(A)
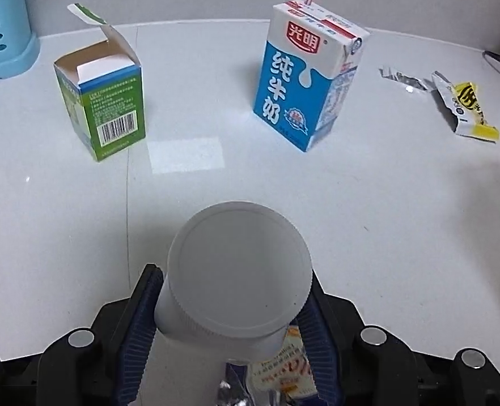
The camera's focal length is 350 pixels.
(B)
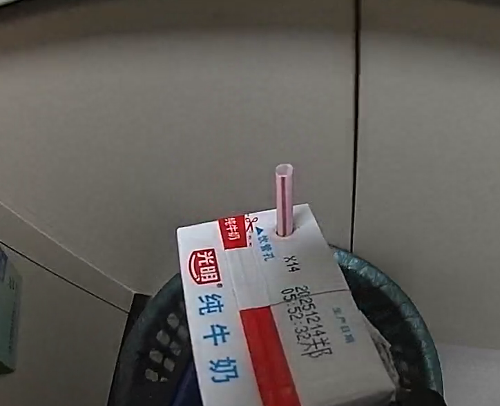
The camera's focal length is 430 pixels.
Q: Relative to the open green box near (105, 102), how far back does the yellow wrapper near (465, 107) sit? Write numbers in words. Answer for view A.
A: One hundred twenty-four millimetres
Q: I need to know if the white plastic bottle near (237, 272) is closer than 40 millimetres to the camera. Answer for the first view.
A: No
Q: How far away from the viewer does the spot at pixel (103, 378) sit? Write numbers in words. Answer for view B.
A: Seven hundred sixty-three millimetres
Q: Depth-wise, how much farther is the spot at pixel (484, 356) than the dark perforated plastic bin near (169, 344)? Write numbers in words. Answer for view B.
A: Three hundred thirty-two millimetres
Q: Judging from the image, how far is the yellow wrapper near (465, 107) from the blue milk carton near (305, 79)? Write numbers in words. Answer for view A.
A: Two hundred thirty-four millimetres
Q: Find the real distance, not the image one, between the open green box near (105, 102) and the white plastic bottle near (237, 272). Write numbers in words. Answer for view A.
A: One hundred eighty-nine millimetres
